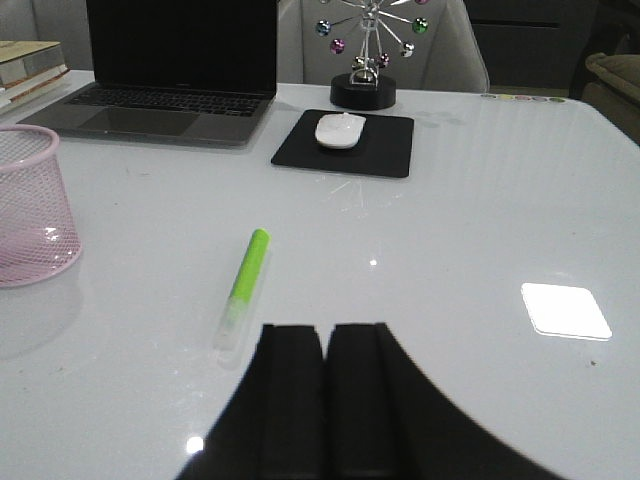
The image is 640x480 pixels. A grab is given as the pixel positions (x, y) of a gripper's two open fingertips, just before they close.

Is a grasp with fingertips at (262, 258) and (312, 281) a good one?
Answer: No

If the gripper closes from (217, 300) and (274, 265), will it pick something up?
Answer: No

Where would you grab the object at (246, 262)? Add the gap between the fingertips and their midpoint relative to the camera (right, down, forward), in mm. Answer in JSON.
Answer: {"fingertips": [[230, 267], [274, 271]], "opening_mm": 37, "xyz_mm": [-53, 33, 402]}

